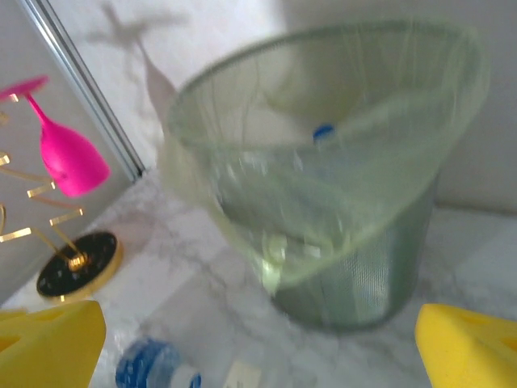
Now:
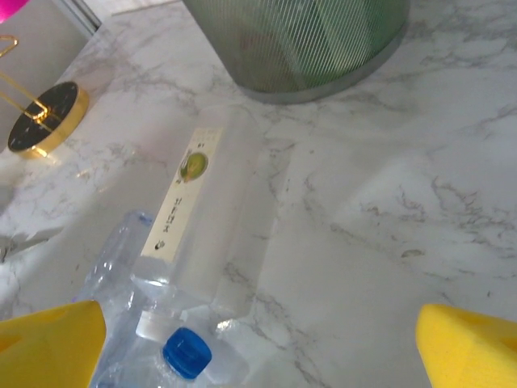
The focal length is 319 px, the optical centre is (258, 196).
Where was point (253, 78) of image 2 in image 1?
[286, 307]
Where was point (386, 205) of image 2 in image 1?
out of view
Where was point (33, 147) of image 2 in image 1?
[62, 298]
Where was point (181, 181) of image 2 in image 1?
out of view
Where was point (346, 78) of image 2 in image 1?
[366, 327]
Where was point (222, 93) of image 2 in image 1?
[252, 295]
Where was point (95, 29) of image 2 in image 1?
[138, 173]
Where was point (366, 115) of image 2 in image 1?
[382, 369]
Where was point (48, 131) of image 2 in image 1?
[81, 283]
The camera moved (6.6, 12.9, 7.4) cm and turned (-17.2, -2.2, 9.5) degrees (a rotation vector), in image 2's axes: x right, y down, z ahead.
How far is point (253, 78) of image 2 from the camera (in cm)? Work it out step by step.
Same point in image 1: (286, 307)
Lens distortion: small
With the camera's turn undone = (286, 307) rotated by (17.2, 2.2, -9.5) degrees = (306, 201)
Shift in y = 201 - 78 = 123 px
Pixels from centre = 201 - 196 = 5 px
Depth = (focal length * move down - pixels from centre * move ahead) / shift = (319 * 12.9 - 5 * 7.4) / 123 = (4115.1 - 37) / 123 = 4078.1 / 123 = 33.2 cm
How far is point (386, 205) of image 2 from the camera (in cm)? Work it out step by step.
Same point in image 1: out of view, so can't triangulate
Depth by eye ~ 24.6 cm
